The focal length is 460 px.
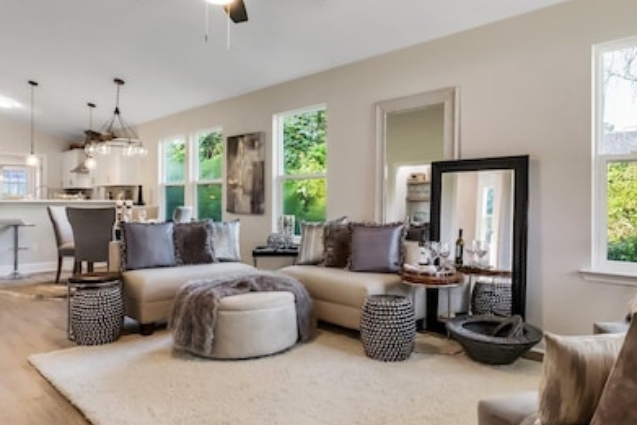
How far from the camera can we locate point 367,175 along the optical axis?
4862 mm

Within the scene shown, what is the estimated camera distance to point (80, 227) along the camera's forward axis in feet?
16.9

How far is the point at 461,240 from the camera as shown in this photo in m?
4.08

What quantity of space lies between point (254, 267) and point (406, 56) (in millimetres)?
2618

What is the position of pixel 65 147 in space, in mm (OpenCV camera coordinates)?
(-5890, -1517, 10769)

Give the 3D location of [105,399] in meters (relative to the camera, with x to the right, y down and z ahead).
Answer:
(-1.20, 1.05, 2.60)

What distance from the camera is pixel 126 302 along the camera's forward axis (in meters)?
4.06

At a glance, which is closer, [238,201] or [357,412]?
[357,412]

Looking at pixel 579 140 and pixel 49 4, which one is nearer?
pixel 579 140

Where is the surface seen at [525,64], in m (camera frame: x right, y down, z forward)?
(1.64, -1.17, 3.66)

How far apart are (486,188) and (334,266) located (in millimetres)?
1544

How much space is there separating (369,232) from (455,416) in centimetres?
200

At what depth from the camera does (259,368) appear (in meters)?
3.12

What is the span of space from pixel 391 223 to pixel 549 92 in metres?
1.70

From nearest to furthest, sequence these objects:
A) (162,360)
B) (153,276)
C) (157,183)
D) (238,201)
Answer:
(162,360) → (153,276) → (238,201) → (157,183)

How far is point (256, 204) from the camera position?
6225 millimetres

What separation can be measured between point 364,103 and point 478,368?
2872 mm

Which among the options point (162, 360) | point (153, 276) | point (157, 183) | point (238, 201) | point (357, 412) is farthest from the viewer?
point (157, 183)

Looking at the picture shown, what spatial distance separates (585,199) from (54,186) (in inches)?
427

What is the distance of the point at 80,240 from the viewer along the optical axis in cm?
517

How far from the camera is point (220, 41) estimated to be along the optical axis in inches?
197

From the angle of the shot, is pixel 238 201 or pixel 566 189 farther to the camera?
pixel 238 201

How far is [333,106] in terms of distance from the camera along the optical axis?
5.20 m
